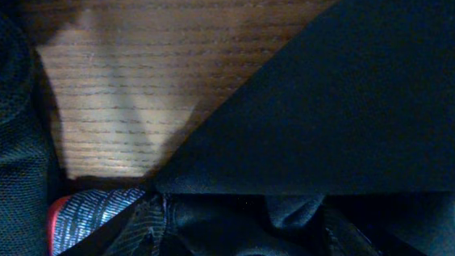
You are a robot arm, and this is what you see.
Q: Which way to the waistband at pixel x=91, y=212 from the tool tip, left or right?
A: Left
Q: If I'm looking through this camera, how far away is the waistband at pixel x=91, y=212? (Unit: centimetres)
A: Approximately 9.1 centimetres
